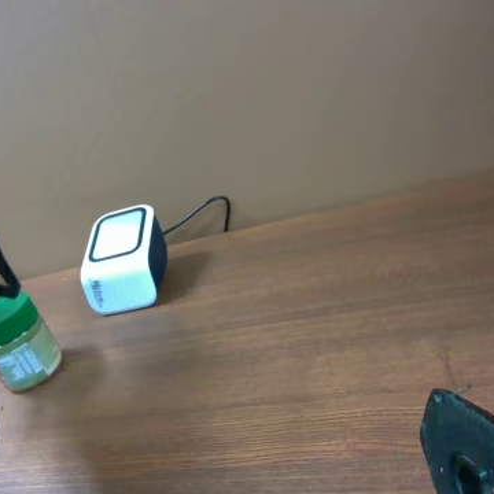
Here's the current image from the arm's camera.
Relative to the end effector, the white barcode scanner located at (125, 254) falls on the left.
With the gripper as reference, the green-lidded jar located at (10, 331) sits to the left.
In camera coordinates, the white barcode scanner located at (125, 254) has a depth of 20.5 inches.
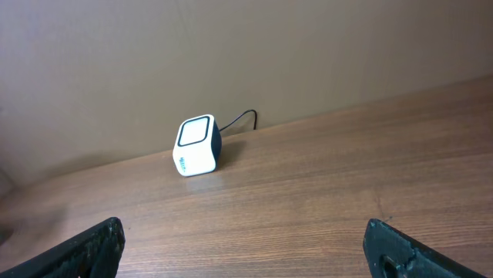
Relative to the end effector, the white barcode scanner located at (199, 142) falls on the left.
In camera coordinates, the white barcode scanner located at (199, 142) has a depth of 20.5 inches.
